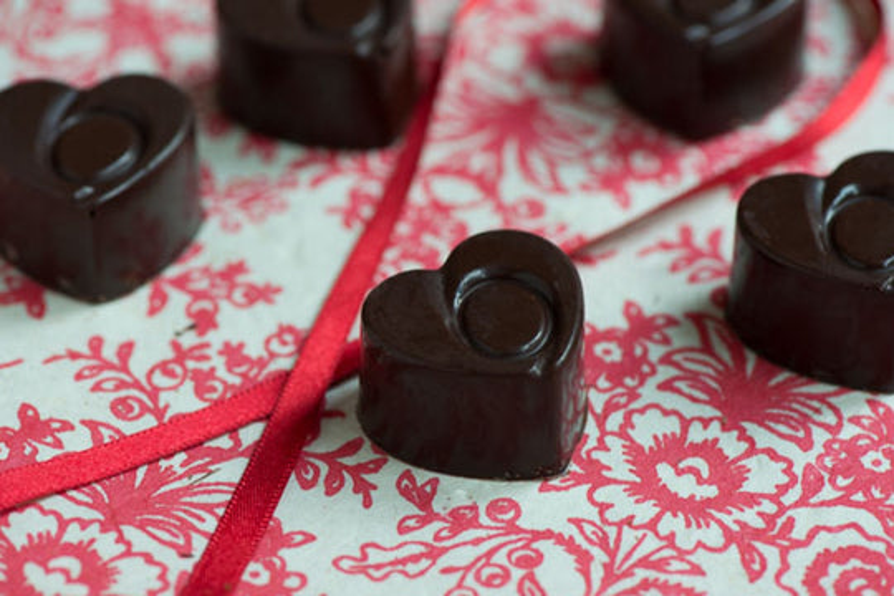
Edge to edge, the dark chocolate candy at x=477, y=360 spans 0.030 meters.
The camera's distance to the dark chocolate candy at x=477, y=360 comes out to 0.264 meters.
